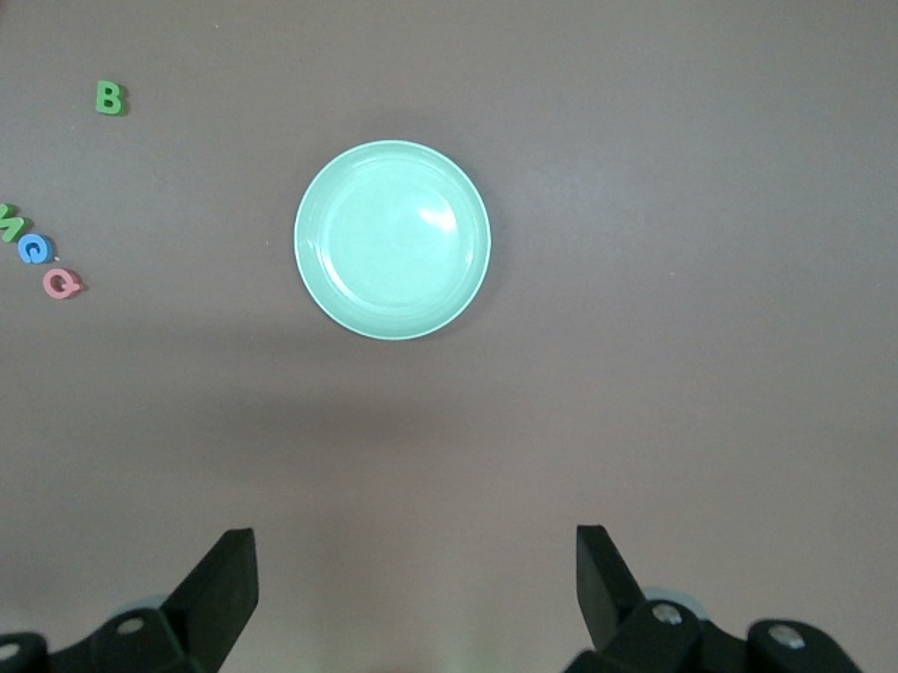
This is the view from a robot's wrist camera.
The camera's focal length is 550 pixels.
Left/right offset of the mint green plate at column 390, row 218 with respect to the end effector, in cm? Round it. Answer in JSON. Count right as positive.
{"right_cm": -5}
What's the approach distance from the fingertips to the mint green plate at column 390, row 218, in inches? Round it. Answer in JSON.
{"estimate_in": 16}
